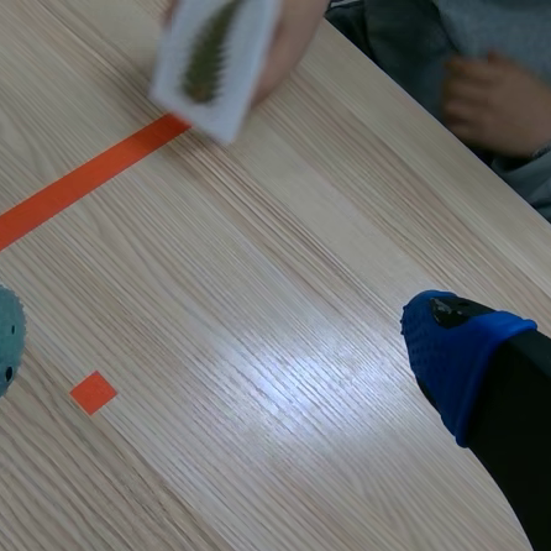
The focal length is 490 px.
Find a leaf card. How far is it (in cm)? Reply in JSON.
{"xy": [211, 56], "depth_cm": 31.1}
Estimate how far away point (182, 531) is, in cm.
27.4
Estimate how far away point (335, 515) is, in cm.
30.1
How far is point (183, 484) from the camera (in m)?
0.284
